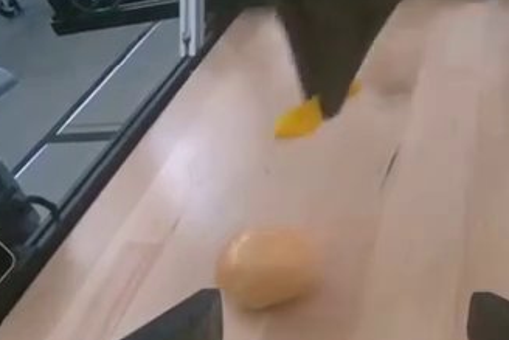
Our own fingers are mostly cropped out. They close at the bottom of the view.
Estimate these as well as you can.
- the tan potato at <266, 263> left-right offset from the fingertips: Left: 2.8 cm.
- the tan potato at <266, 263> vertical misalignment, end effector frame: Down: 4.8 cm.
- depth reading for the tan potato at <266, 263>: 26.5 cm.
